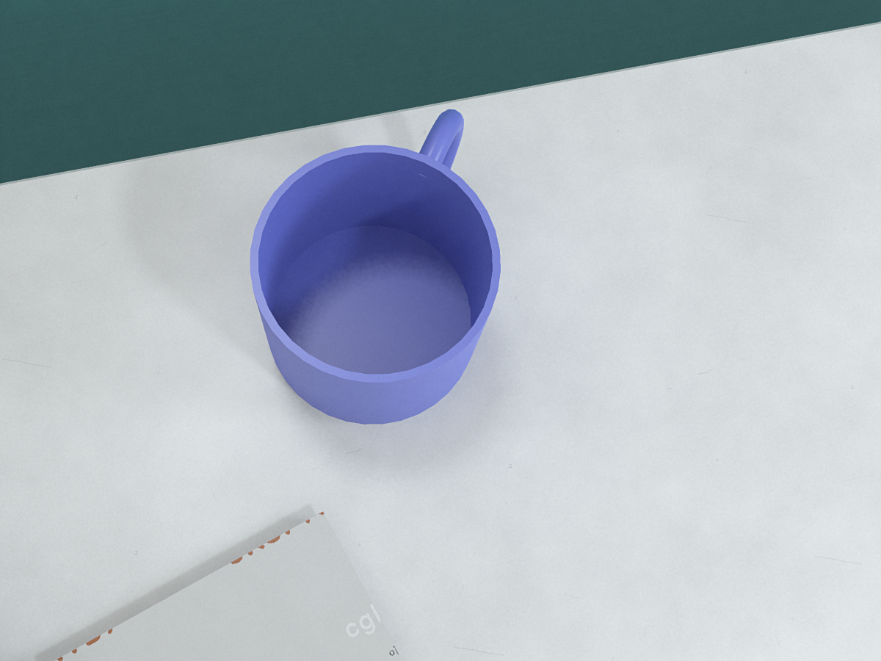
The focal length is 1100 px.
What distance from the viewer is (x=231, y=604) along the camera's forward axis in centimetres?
43.6

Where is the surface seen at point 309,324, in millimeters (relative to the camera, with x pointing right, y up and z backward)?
(-56, 2, -474)

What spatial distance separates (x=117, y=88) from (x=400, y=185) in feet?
2.517

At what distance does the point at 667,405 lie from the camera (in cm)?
48.1

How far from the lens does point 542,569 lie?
45.8 centimetres

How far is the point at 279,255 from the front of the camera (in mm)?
450

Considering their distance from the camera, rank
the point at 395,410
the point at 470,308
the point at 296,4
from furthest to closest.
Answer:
the point at 296,4 → the point at 470,308 → the point at 395,410

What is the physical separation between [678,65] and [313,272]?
0.202m

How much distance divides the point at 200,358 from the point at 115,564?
9.1 centimetres

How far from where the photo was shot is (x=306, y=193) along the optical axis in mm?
426

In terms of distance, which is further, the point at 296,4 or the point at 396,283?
the point at 296,4

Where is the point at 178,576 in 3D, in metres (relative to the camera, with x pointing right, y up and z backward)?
(-0.106, -0.100, -0.446)

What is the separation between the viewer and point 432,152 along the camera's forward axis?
1.395 feet

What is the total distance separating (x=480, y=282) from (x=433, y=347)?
46mm

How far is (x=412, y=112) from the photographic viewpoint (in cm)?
50.8

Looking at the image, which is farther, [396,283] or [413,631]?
[396,283]

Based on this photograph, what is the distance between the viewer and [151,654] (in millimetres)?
428
